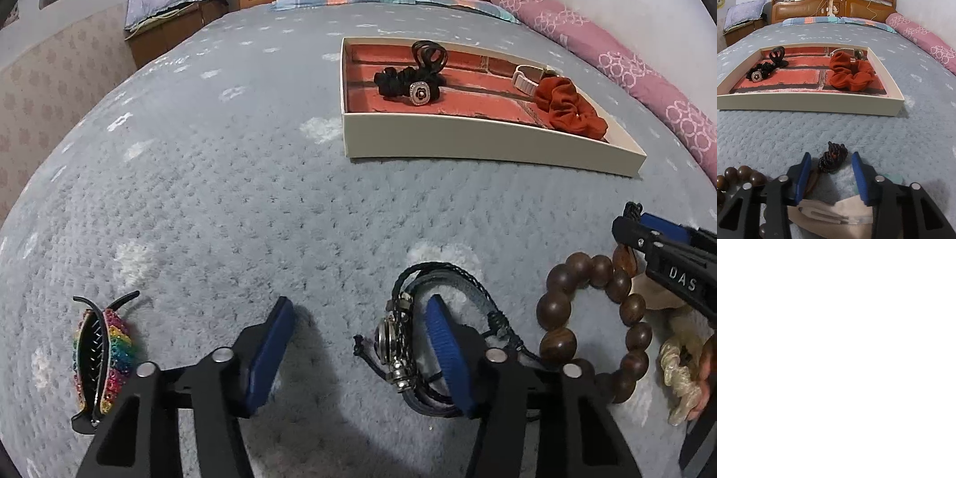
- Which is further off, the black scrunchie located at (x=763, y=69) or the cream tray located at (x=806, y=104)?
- the black scrunchie
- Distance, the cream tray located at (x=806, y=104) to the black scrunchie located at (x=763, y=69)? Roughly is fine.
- about 16 centimetres
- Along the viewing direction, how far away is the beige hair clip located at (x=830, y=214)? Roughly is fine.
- about 8 centimetres
